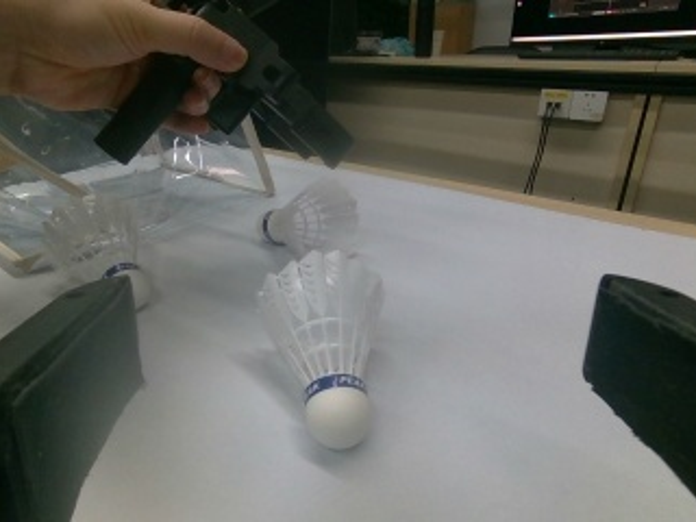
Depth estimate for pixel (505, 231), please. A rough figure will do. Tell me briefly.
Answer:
The image puts pixel (505, 231) at a depth of 16 inches.
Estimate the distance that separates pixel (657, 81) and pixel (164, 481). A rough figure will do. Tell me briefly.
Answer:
Between pixel (657, 81) and pixel (164, 481), the distance is 60 inches.
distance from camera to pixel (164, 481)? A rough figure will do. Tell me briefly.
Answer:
The depth of pixel (164, 481) is 7 inches.
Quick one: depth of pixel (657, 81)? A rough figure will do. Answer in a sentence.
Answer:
In this image, the depth of pixel (657, 81) is roughly 51 inches.
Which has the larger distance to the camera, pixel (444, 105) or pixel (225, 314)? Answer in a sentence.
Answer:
Comparing how far pixel (444, 105) and pixel (225, 314) are from the camera, the farther is pixel (444, 105).
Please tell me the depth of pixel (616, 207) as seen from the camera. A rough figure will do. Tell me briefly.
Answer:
The range from the camera to pixel (616, 207) is 57 inches.
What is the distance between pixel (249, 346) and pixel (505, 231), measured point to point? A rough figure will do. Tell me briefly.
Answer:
The estimated distance from pixel (505, 231) to pixel (249, 346) is 10 inches.
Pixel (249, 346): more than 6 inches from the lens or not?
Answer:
yep
